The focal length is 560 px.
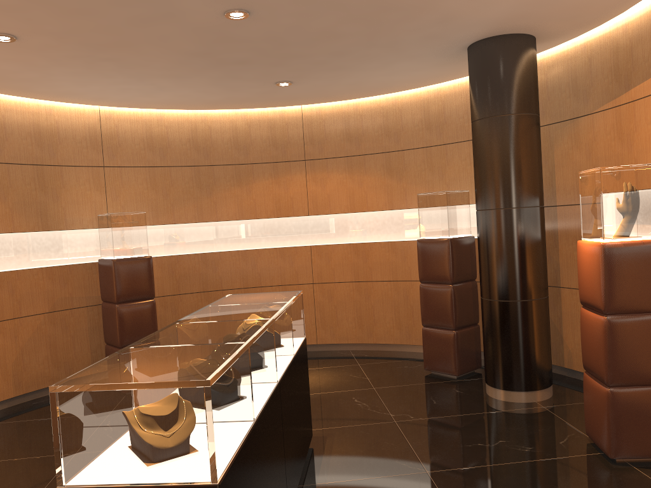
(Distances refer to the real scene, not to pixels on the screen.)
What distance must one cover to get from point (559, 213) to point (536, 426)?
7.31ft

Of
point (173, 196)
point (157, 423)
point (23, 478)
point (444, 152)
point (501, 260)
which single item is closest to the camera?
point (157, 423)

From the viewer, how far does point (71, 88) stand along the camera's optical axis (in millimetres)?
5876

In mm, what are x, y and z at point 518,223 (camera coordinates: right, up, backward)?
(1728, 185, -5049)

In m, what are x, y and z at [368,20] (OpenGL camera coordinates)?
(0.34, 1.76, -4.43)

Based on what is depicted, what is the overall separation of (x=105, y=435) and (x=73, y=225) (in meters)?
5.13

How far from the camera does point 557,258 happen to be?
18.9 feet

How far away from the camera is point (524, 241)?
505cm

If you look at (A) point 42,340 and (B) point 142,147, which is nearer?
(A) point 42,340

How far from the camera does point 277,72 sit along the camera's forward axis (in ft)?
18.9

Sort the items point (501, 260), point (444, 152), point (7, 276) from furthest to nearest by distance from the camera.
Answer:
1. point (444, 152)
2. point (7, 276)
3. point (501, 260)

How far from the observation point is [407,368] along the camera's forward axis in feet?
21.4

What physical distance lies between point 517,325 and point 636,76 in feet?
7.63

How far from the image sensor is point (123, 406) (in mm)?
2021

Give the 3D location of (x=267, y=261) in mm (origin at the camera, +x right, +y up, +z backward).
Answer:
(-779, -237, -7629)

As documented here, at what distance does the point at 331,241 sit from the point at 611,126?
12.1 ft

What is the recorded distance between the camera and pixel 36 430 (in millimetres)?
5218

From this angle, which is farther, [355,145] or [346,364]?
[355,145]

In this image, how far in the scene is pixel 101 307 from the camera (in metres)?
6.82

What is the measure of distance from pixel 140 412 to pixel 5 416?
183 inches

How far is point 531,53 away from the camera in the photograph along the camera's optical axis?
199 inches

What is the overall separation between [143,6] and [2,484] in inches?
140

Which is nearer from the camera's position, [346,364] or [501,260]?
[501,260]
